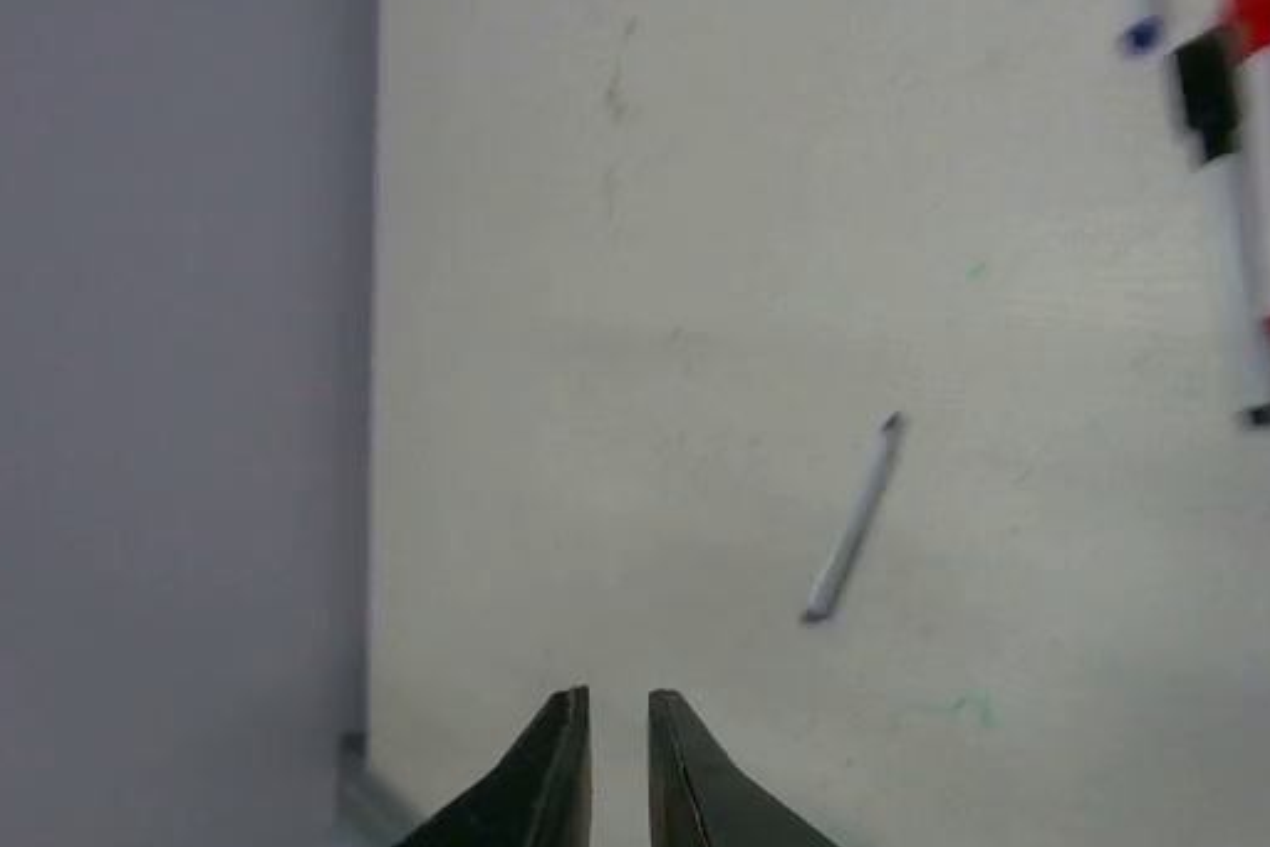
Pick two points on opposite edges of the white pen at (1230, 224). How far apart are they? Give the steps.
True size ≈ 10.3 cm
Edge pixels: (1198, 39), (1266, 424)
Size in pixels = sqrt((1266 - 1198)^2 + (424 - 39)^2) = 391 px
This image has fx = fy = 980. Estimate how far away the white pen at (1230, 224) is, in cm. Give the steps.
Depth = focal length * true size / size in pixels = 980 * 10.3 / 391 = 25.8 cm
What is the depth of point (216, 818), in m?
0.756
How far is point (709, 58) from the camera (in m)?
0.415
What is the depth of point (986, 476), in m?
0.322
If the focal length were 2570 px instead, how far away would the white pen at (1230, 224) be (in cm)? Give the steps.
Depth = focal length * true size / size in pixels = 2570 * 10.3 / 391 = 67.7 cm
